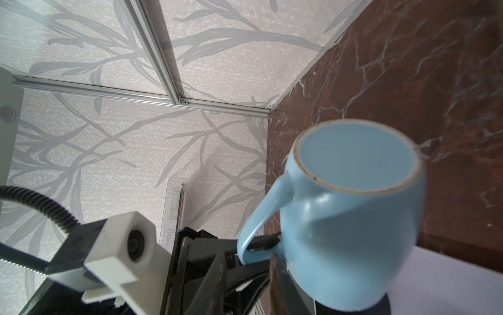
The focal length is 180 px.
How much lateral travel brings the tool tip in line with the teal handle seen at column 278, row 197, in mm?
Right: 18 millimetres

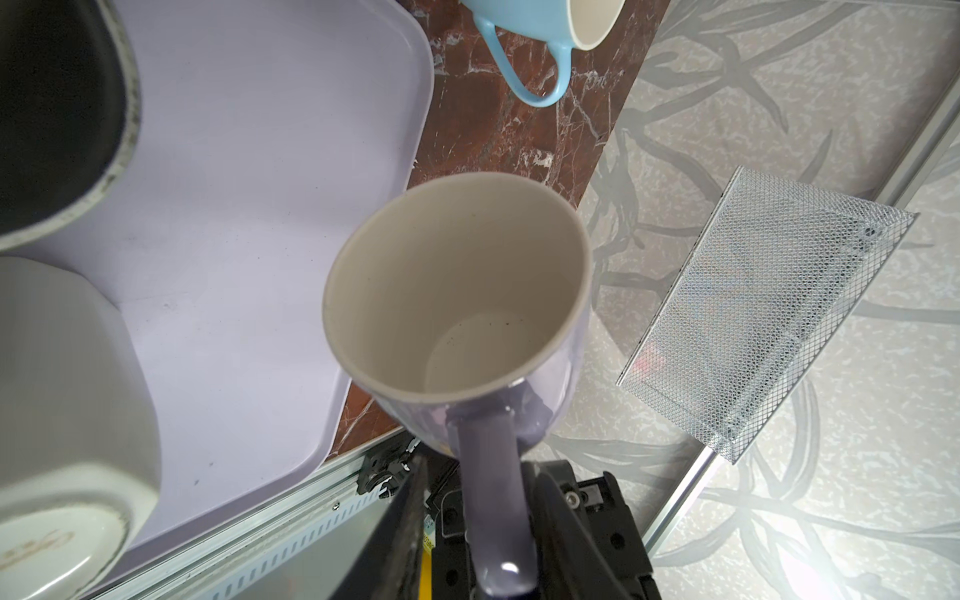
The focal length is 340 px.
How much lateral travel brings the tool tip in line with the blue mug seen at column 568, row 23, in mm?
Right: 50 millimetres

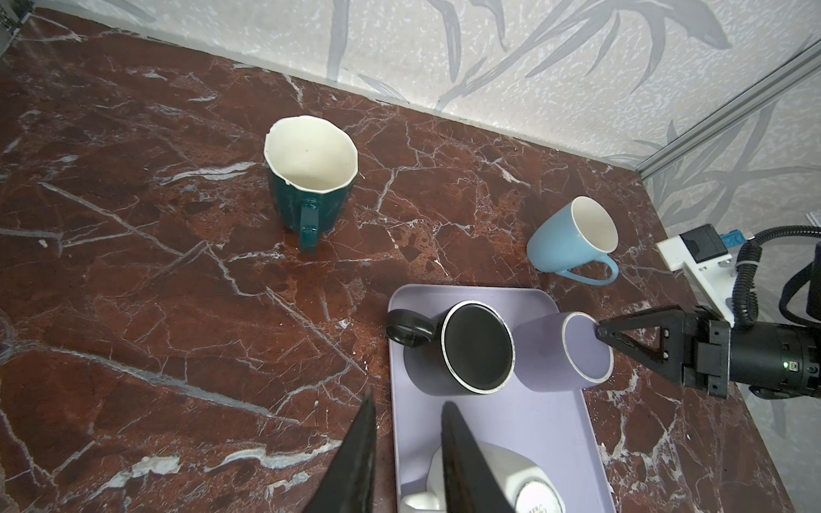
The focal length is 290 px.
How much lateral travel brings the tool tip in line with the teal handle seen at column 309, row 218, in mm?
Left: 89 millimetres

